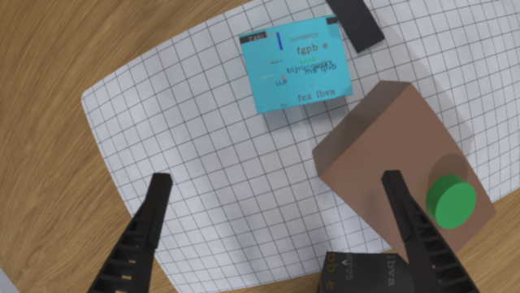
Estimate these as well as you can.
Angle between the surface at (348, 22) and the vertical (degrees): 89 deg
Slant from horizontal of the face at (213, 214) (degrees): 0 deg
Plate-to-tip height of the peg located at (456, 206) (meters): 0.018m
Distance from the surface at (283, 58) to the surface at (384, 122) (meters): 0.086m
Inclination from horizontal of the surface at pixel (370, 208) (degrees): 0 deg
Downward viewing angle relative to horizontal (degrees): 74 deg
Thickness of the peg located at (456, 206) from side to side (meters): 0.037m
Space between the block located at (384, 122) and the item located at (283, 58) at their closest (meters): 0.016m
